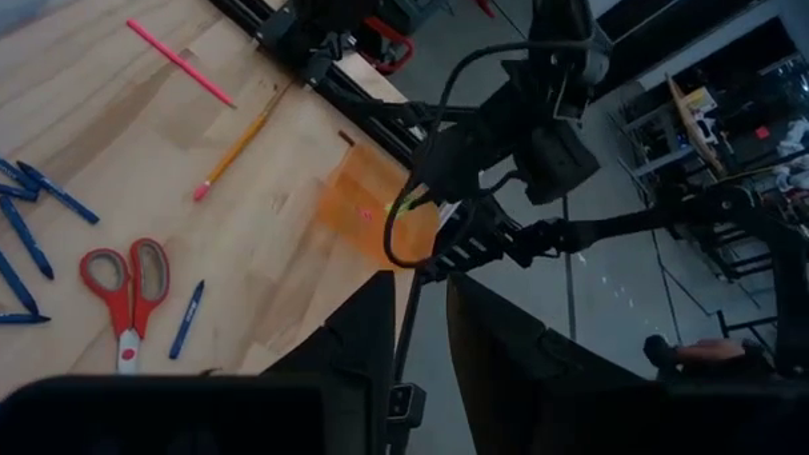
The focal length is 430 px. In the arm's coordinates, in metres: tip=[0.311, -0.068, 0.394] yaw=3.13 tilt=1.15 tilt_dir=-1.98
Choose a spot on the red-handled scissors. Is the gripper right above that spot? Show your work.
Red-handled scissors: at (129, 307)
Where the gripper would land: below the picture
Gap right in the picture: about -0.011 m
Gap up in the picture: about 0.135 m
Picture right, in the arm's axes = (cos(yaw), sin(yaw)) = (cos(3.13), sin(3.13)) = (-1.000, 0.012)
Picture up, in the arm's axes = (-sin(yaw), cos(yaw)) = (-0.012, -1.000)
Move = gap right * picture right + gap up * picture up = -0.011 * (-1.000, 0.012) + 0.135 * (-0.012, -1.000) = (0.009, -0.135) m
Target = tip + move = (0.311, -0.068) + (0.009, -0.135) = (0.320, -0.203) m
Distance to move = sqrt(0.009^2 + (-0.135)^2) = 0.135 m
Lined up (within 0.02 m)? 0.135 >= 0.02, so no
